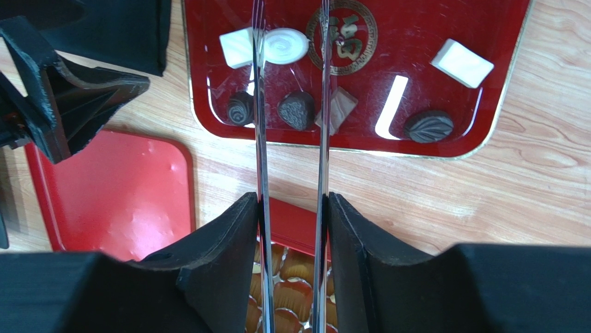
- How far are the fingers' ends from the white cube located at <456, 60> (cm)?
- 16.1 cm
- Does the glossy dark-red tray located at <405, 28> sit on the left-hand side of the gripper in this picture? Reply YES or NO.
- NO
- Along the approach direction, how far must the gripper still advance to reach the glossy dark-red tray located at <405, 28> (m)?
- 0.138 m
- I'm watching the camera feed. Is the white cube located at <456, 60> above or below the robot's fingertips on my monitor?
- above
